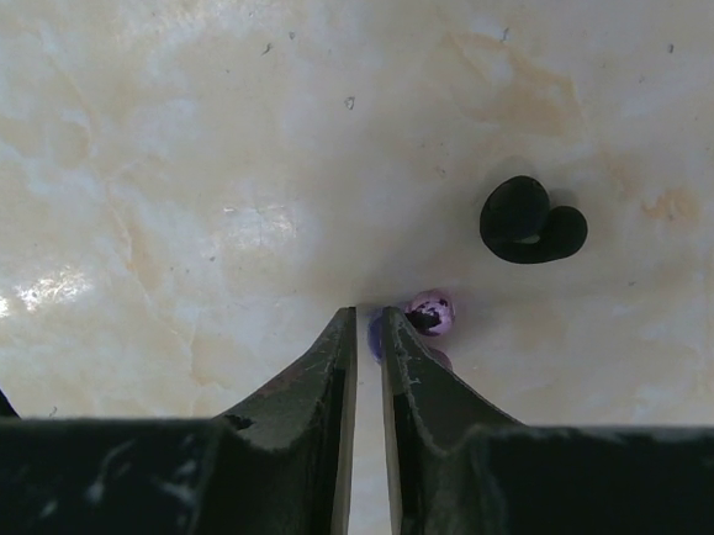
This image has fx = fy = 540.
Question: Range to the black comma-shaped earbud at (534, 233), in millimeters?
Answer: The black comma-shaped earbud at (534, 233) sits about 136 mm away.

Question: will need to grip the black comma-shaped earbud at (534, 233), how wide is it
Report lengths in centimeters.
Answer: About 2.6 cm, judging by the image.

